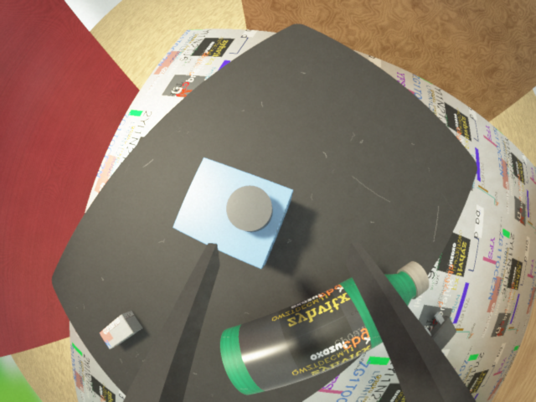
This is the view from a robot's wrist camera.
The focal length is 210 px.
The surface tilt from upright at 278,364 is 82 deg.
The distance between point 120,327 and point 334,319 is 21.0 centimeters.
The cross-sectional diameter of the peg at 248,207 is 3.0 centimeters.
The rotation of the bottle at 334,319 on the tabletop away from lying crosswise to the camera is 24 deg.
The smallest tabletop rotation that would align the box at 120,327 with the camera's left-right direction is 39 deg.
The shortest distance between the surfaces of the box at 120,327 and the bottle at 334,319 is 10.7 centimeters.
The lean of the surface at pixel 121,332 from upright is 90 deg.
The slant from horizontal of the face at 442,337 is 0 deg.
